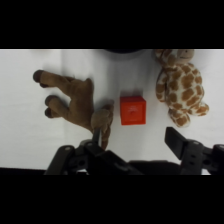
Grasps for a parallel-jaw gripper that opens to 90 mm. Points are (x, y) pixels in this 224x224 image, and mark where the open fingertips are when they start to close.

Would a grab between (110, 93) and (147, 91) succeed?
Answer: No

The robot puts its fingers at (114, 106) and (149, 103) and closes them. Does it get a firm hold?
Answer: Yes

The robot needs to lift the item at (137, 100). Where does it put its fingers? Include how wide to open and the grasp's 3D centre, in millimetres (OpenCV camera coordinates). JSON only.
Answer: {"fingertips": [[116, 110], [147, 108]], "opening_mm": 79, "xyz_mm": [49, -10, 306]}

